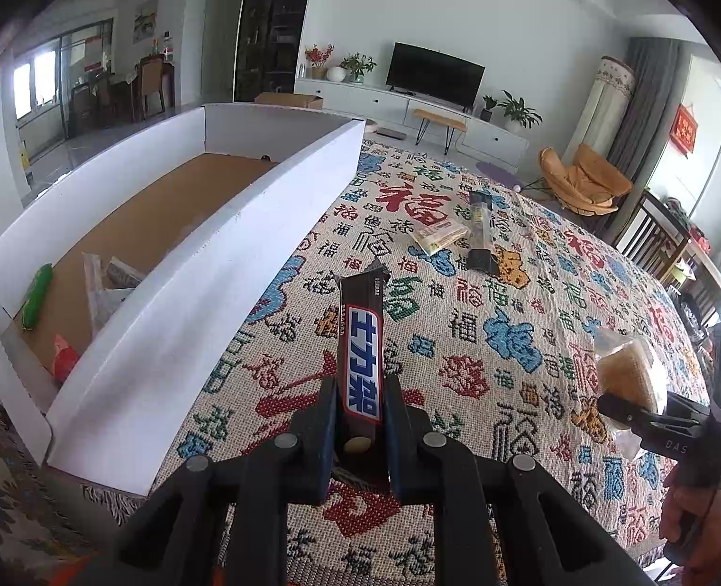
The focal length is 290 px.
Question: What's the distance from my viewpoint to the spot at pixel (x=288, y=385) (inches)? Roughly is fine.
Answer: Somewhere near 8 inches.

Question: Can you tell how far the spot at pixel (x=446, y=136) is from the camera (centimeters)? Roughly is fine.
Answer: It's roughly 239 centimeters from the lens.

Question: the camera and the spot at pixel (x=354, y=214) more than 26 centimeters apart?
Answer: Yes.

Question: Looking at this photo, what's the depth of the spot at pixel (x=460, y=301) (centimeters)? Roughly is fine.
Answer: Its depth is about 30 centimeters.

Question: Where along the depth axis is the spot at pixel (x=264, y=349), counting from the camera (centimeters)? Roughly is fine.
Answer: Its depth is about 22 centimeters.

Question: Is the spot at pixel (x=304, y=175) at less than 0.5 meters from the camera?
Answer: Yes.

